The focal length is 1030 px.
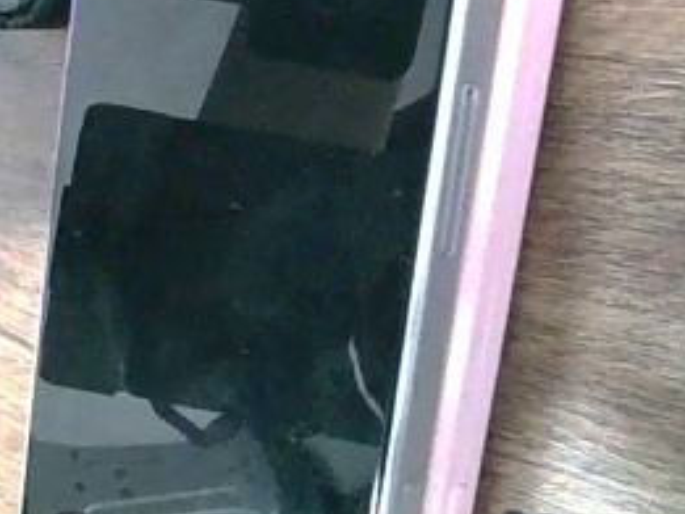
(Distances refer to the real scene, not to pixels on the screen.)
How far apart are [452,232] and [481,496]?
0.129ft

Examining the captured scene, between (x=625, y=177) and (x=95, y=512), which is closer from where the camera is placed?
(x=625, y=177)

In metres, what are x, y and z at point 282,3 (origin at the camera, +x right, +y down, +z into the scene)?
(-0.007, -0.031, 0.124)

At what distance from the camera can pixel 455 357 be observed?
0.117 metres

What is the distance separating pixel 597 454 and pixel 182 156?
6.5cm

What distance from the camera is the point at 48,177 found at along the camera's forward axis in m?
0.184

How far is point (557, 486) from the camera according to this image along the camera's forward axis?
12.6 centimetres

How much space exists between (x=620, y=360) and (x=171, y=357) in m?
0.058

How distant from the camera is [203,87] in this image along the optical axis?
0.134m

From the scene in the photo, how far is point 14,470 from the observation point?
0.192 m

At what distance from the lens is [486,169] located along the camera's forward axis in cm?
11.3

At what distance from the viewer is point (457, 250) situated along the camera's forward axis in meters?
0.113

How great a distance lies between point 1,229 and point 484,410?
109 millimetres

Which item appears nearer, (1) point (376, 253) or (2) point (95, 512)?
(1) point (376, 253)

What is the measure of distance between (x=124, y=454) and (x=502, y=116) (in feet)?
0.243

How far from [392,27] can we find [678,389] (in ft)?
0.169

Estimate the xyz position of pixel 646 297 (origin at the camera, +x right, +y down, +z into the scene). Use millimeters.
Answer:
(35, 5, 119)

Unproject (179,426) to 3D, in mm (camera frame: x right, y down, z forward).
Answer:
(-22, 23, 139)

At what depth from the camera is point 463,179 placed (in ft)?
0.366

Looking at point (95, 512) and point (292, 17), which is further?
point (95, 512)

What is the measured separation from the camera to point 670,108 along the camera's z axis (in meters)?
0.117
